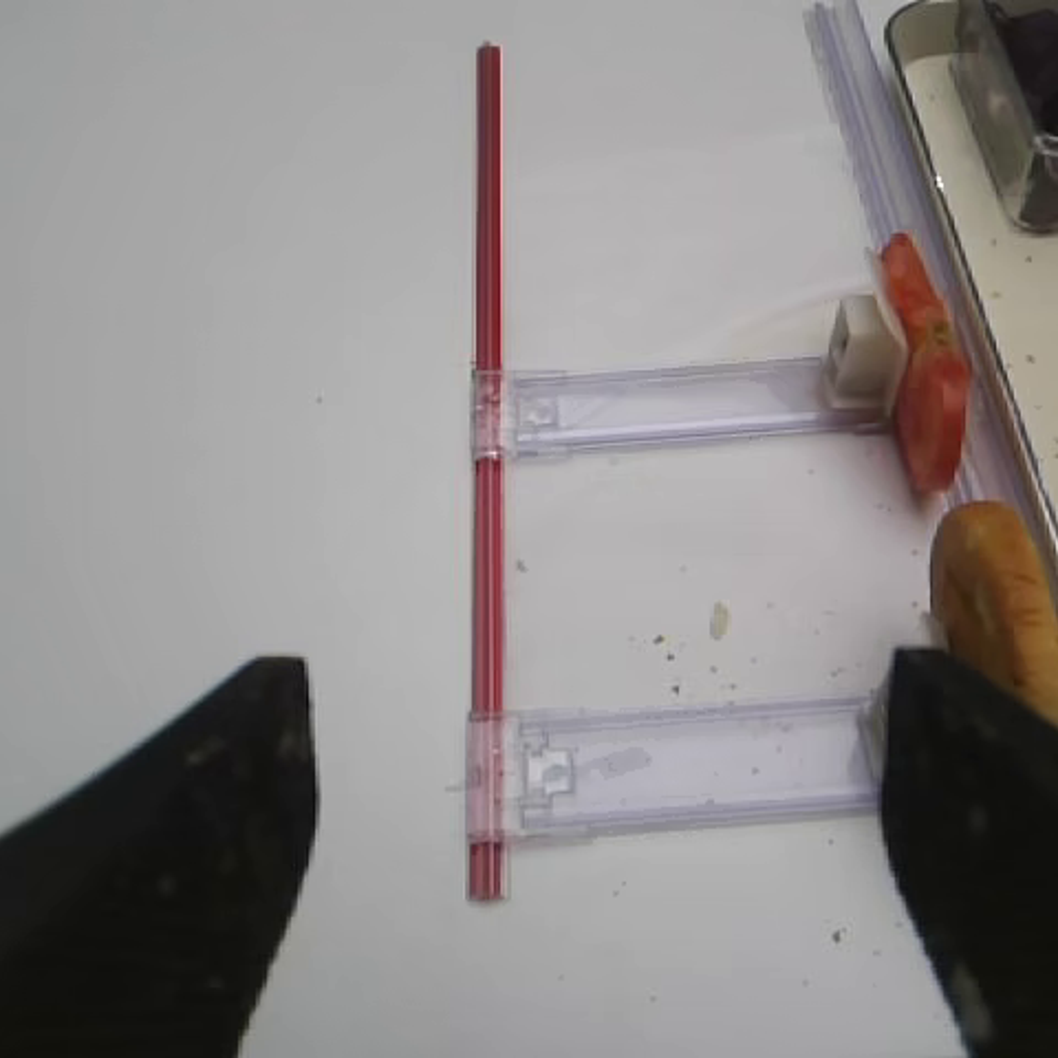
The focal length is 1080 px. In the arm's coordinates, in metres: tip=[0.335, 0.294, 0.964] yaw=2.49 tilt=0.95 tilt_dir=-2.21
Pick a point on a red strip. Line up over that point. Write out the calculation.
Red strip: pixel (486, 854)
Going straight down, the gripper lands at: (603, 999)
Error right in the image ≈ -0.034 m
Error up in the image ≈ 0.040 m
Image right, in the arm's axes = (cos(yaw), sin(yaw)) = (cos(2.49), sin(2.49)) = (-0.795, 0.606)
Image up, in the arm's axes = (-sin(yaw), cos(yaw)) = (-0.606, -0.795)
Move = error right · image right + error up · image up = -0.034 · (-0.795, 0.606) + 0.040 · (-0.606, -0.795) = (0.003, -0.052) m
Goal = tip + move = (0.335, 0.294) + (0.003, -0.052) = (0.338, 0.242) m
Distance to move = √(0.003² + (-0.052)²) = 0.052 m
Lined up to begin with (within 0.02 m)? 0.052 ≥ 0.02, so no
